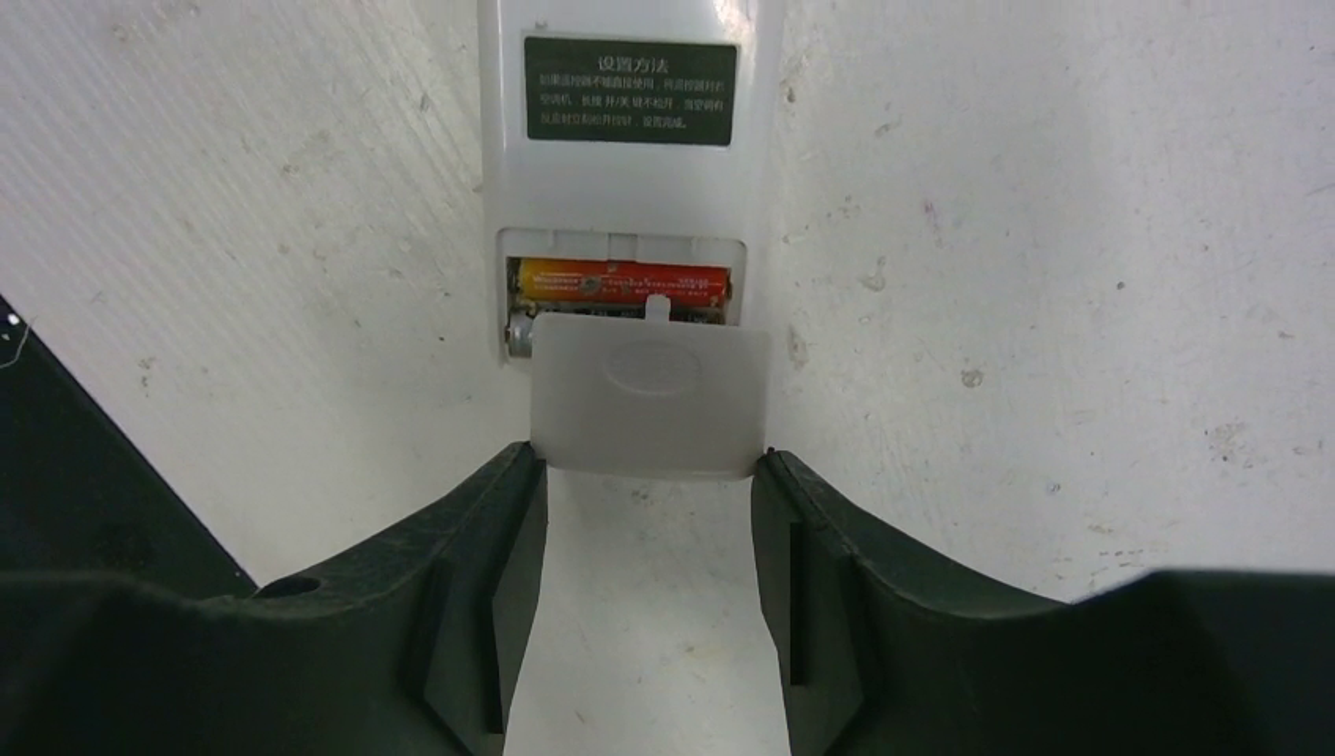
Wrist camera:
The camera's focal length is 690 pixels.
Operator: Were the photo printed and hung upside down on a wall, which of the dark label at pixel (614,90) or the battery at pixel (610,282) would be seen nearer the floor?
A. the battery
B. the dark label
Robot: B.
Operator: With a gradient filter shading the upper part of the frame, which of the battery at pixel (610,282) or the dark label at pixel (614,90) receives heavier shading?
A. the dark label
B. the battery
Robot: A.
